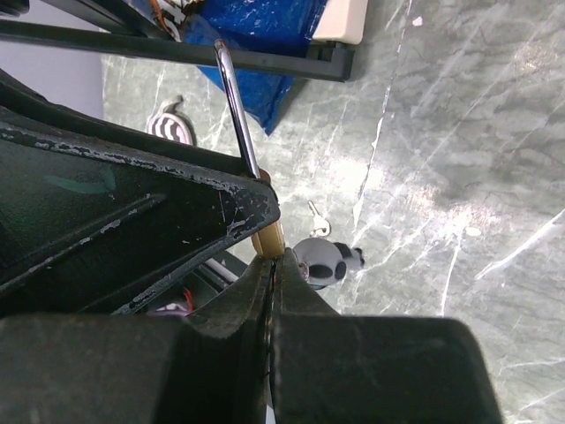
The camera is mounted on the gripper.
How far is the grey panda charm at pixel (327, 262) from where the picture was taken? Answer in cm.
roughly 16.5 centimeters

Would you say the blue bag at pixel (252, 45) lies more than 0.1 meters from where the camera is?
yep

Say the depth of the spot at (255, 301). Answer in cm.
roughly 8.7 centimeters

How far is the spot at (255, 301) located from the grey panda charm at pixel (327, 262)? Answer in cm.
roughly 8.3 centimeters

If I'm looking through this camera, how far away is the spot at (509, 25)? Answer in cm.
roughly 19.4 centimeters

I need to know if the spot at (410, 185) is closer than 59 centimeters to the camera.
yep

